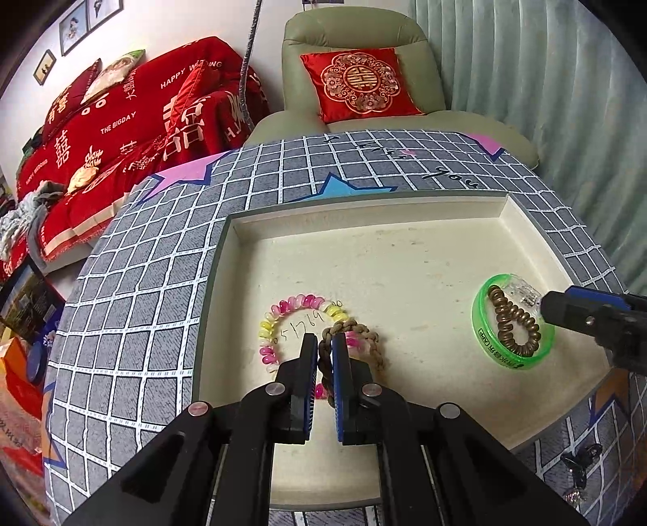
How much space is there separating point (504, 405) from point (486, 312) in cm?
6.7

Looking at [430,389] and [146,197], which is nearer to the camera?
[430,389]

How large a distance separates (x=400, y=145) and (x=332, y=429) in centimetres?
40.3

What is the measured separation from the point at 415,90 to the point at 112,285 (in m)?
1.226

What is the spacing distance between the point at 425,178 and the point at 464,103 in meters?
1.090

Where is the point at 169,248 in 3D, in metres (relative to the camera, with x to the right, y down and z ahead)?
(-0.177, -0.032, 0.240)

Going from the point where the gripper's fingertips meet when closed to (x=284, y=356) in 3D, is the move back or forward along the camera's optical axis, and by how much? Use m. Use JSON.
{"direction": "forward", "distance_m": 0.024}

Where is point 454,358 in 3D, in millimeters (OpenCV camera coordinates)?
(85, 54, 144)

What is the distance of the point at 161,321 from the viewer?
18.1 cm

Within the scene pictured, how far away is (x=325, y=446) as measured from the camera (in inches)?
4.66

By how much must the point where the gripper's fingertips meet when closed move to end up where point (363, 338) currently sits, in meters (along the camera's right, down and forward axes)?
(0.023, 0.003, 0.018)

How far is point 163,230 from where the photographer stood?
26.4 cm

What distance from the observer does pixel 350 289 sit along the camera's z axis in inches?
7.30

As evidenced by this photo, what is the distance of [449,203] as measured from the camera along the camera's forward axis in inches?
8.53

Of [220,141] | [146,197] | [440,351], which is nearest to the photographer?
[440,351]

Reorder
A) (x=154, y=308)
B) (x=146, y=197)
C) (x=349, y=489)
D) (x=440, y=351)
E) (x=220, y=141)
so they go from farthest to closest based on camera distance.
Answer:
(x=220, y=141) > (x=146, y=197) > (x=154, y=308) > (x=440, y=351) > (x=349, y=489)

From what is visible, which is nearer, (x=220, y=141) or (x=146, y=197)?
(x=146, y=197)

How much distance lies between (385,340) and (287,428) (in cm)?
10.8

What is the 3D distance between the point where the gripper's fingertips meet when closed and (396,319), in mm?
61

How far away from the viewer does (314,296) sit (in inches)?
7.20

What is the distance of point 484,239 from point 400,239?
0.092 m

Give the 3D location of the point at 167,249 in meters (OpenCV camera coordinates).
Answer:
(-0.180, -0.031, 0.240)

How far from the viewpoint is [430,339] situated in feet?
0.507

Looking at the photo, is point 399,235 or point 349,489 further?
point 399,235

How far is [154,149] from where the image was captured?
766 millimetres

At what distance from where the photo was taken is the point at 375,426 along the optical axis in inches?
2.48

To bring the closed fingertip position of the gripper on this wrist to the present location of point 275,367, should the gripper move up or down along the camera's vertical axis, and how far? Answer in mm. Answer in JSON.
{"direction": "down", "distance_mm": 22}
